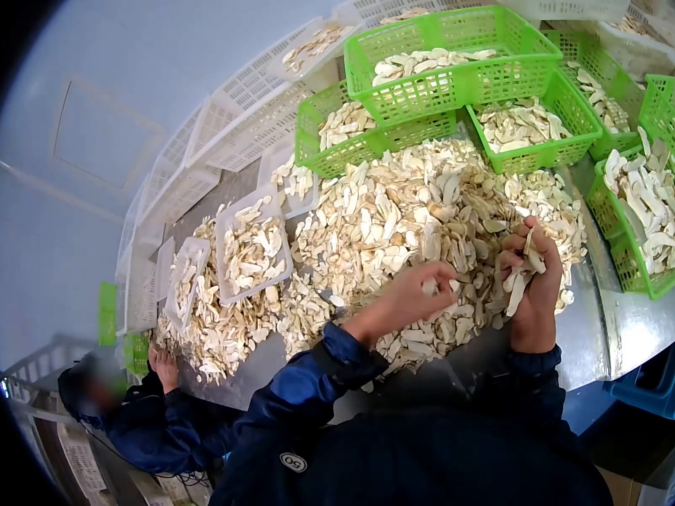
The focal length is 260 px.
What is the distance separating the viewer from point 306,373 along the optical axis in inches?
12.16

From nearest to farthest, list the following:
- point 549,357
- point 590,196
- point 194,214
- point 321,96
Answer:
1. point 549,357
2. point 590,196
3. point 321,96
4. point 194,214

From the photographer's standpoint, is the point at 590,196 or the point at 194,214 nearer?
the point at 590,196

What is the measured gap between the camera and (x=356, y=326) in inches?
12.14

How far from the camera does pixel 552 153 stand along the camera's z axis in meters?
0.274

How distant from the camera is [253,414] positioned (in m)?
0.283

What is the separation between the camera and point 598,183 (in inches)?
8.61

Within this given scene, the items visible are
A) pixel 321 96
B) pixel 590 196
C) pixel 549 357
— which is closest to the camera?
pixel 549 357

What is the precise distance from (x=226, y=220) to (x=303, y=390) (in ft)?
1.747

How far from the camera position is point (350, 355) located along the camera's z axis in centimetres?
30.8

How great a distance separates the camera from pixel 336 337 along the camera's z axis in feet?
1.016

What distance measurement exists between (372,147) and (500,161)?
25.8cm

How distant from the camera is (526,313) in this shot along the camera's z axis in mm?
240

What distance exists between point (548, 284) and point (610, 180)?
0.606 feet

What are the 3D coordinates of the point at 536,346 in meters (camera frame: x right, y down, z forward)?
(0.239, 0.119, 0.231)

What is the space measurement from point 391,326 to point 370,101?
0.315 m

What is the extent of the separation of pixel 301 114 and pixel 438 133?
0.329m

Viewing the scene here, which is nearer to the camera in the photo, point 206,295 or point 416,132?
point 416,132

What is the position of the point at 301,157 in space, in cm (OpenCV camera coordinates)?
(-8.0, -20.1, 52.1)

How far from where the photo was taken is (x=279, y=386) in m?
0.311

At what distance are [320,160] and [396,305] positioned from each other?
0.346 m

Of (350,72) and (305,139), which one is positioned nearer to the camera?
(350,72)

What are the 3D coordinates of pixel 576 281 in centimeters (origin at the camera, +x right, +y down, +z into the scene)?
(37.1, 4.8, 27.2)
